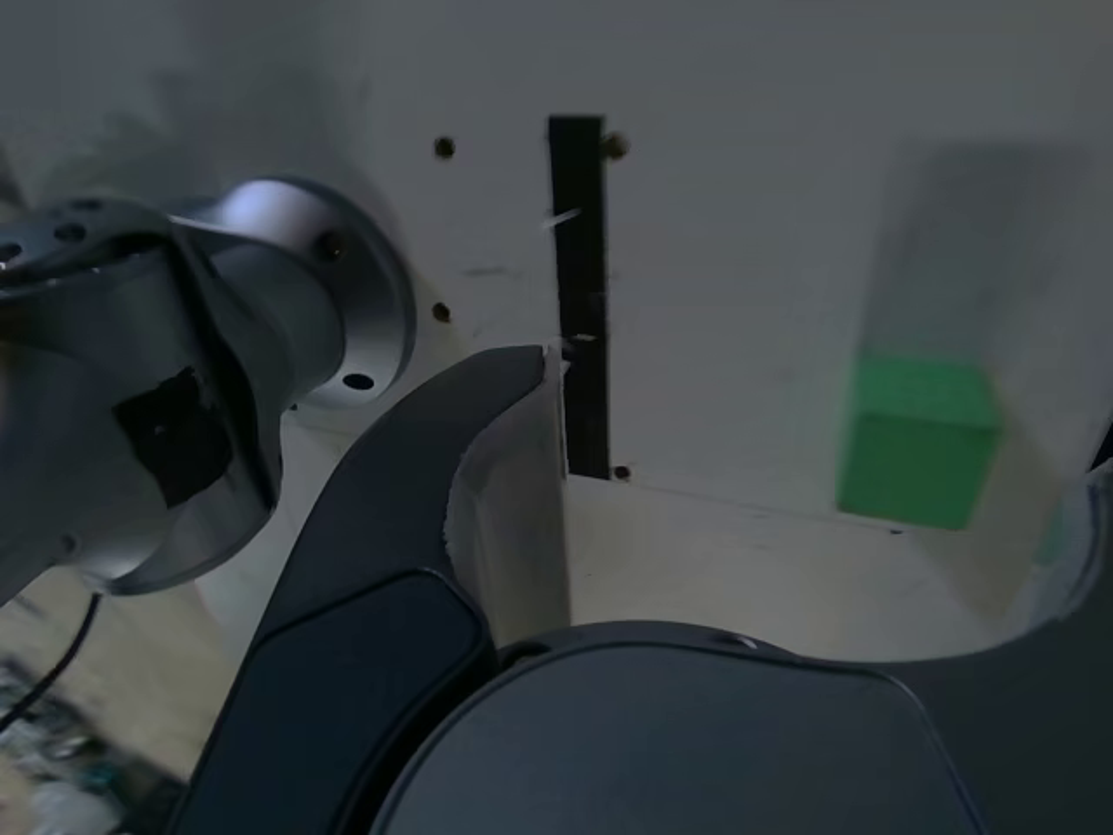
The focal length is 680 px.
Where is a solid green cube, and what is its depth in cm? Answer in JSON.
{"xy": [926, 421], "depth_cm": 20.1}
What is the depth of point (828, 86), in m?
0.199
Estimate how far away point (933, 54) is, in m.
0.187
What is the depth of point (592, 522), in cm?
32.0
